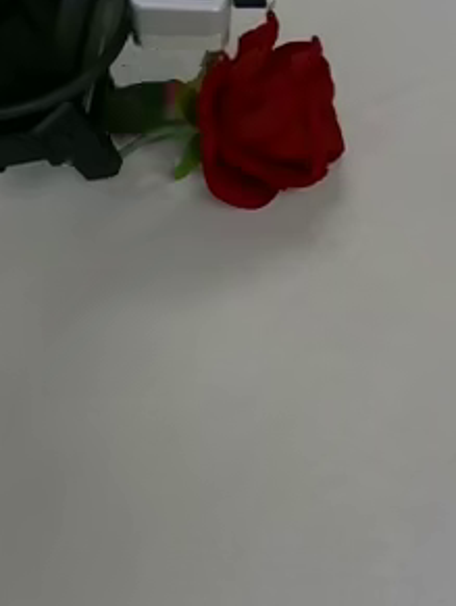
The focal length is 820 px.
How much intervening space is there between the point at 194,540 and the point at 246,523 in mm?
24

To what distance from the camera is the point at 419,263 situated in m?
0.401

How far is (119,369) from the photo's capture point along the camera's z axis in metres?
0.397

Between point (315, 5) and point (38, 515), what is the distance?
311 millimetres

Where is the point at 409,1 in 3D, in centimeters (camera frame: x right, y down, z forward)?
(9.9, -16.6, 45.6)

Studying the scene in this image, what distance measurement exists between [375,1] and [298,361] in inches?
8.34

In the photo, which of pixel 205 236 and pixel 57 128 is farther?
pixel 205 236

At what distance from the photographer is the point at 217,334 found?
39.9cm

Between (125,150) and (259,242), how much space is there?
0.091 m

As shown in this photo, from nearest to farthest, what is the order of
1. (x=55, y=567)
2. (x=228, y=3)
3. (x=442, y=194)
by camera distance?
1. (x=228, y=3)
2. (x=55, y=567)
3. (x=442, y=194)

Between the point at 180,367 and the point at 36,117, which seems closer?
the point at 36,117

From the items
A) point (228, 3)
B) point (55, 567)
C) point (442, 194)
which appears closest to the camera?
point (228, 3)

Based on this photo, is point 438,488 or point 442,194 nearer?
point 438,488

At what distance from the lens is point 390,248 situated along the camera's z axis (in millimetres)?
405

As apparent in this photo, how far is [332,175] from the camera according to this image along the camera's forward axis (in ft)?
1.385

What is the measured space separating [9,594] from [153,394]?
111 mm

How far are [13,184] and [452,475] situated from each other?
0.265m

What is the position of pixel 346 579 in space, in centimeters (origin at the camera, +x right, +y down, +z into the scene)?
(4.9, 11.6, 35.5)

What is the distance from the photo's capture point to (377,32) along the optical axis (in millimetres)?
451

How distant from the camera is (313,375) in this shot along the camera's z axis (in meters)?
0.387

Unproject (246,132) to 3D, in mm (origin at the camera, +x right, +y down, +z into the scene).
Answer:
(8, -78, 374)

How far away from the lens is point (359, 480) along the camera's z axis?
14.53 inches

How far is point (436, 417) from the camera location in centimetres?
37.6
